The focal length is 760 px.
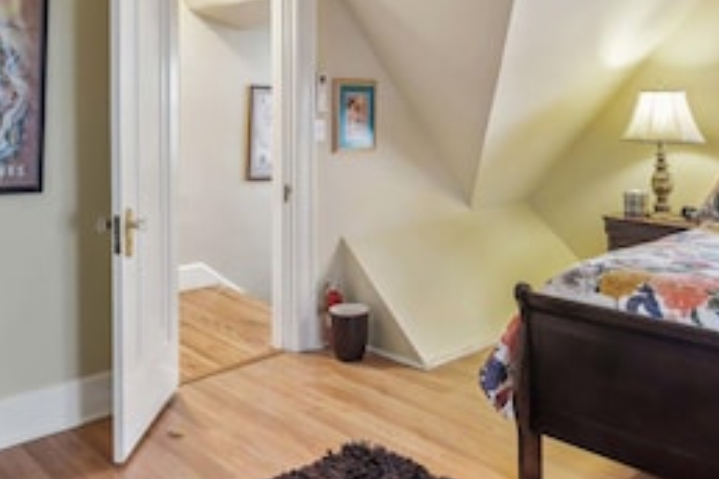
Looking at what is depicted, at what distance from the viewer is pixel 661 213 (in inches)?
175

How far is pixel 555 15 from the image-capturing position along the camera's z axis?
141 inches

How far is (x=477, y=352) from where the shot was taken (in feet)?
13.9

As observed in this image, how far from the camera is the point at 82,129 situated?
307 cm

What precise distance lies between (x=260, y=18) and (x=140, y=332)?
2.71 m

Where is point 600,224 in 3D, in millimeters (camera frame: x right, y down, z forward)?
(1523, -127, 4913)

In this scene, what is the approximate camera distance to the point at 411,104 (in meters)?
4.38

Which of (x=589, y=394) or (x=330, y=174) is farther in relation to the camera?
(x=330, y=174)

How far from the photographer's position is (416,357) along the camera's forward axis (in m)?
3.99

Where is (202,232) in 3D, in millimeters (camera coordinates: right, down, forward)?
(-1161, -77, 5570)

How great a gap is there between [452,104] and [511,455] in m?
1.88

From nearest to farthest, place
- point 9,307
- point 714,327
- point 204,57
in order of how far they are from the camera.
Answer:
point 714,327 < point 9,307 < point 204,57

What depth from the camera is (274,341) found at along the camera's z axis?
4.23 meters

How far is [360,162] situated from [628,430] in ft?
7.01

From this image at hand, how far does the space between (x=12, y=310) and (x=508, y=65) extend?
8.12 feet

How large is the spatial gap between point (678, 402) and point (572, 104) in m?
2.40

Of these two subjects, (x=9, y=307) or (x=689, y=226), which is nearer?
(x=9, y=307)

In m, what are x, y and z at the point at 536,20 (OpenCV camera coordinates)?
(0.84, -1.05, 3.52)

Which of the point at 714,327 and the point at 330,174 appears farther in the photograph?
the point at 330,174

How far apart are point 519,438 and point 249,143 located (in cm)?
317

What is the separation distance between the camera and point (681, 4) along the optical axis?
4276 mm

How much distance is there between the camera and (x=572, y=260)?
5.15 m

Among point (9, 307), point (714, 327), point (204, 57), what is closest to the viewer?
point (714, 327)
